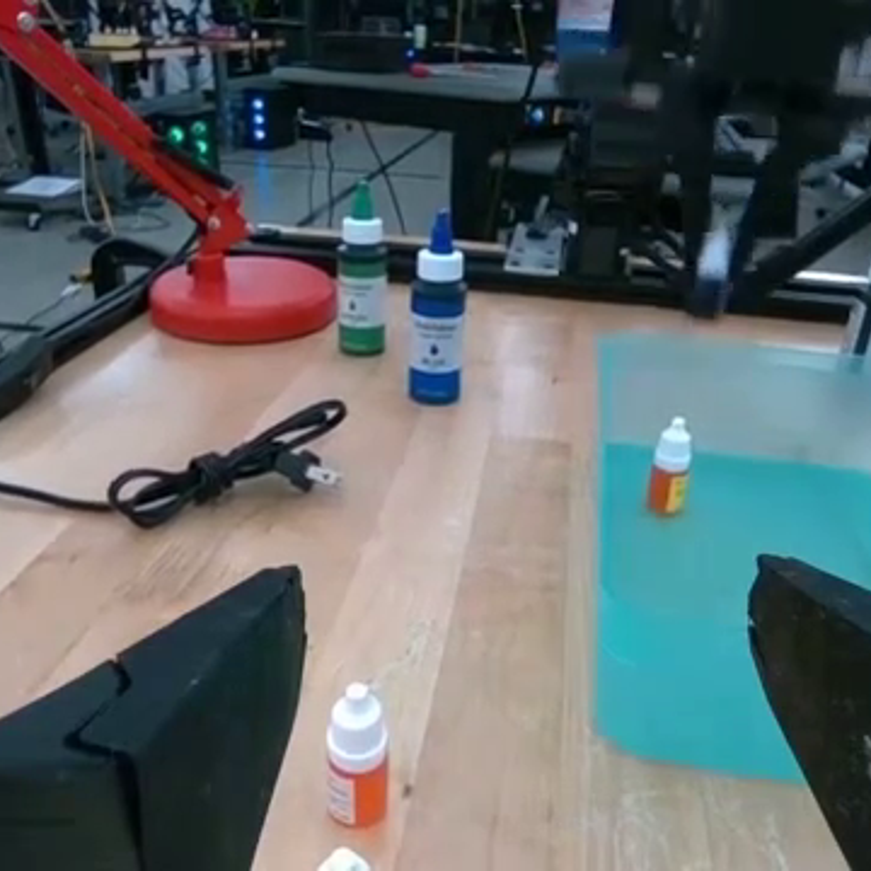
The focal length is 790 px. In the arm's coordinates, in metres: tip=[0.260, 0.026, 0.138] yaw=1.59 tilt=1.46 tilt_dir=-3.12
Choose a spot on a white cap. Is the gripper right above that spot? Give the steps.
White cap: at (354, 756)
Going straight down, the gripper lands: below the image
Gap right in the image ~ -0.033 m
Gap up in the image ~ 0.083 m
Image right, in the arm's axes = (cos(yaw), sin(yaw)) = (cos(1.59), sin(1.59)) = (-0.019, 1.000)
Image up, in the arm's axes = (-sin(yaw), cos(yaw)) = (-1.000, -0.019)
Move = gap right * image right + gap up * image up = -0.033 * (-0.019, 1.000) + 0.083 * (-1.000, -0.019) = (-0.082, -0.035) m
Target = tip + move = (0.260, 0.026) + (-0.082, -0.035) = (0.178, -0.009) m
Distance to move = sqrt((-0.082)**2 + (-0.035)**2) = 0.089 m
Lined up (within 0.02 m)? 0.089 >= 0.02, so no
